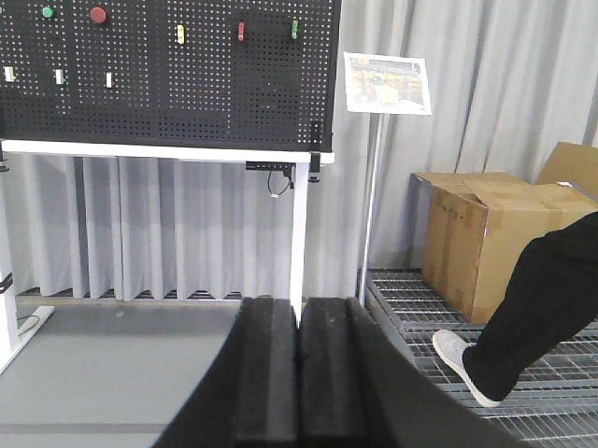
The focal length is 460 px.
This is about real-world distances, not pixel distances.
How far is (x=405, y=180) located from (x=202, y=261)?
102.0cm

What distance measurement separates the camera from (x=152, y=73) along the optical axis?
1247 millimetres

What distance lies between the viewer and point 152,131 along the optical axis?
1288 millimetres

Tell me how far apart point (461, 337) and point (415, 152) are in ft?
3.007

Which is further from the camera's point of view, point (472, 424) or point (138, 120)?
point (138, 120)

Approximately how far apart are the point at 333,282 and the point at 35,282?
1.338m

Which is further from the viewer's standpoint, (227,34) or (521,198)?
(521,198)

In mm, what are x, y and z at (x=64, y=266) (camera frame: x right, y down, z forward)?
(-1041, 260, 2084)

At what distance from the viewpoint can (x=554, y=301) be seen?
1135 mm

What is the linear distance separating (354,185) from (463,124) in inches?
23.72

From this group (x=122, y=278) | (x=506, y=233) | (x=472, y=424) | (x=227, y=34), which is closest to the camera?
(x=472, y=424)

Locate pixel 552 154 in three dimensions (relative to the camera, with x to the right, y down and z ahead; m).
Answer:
(1.183, -0.251, 2.177)

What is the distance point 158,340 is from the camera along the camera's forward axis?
1.827m

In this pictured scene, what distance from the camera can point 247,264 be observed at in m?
2.122

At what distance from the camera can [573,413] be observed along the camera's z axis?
4.716ft

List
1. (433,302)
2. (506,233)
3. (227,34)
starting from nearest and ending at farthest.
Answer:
(227,34) < (506,233) < (433,302)

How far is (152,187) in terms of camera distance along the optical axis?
198.3 cm

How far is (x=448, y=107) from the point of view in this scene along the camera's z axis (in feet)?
6.983

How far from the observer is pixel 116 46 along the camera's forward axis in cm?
122.0

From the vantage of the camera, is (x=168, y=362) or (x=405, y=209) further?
(x=405, y=209)

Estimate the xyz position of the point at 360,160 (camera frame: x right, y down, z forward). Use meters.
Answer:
(0.269, -0.210, 2.013)

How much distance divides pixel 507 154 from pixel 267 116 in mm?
1416

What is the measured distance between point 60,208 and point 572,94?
2.305 m
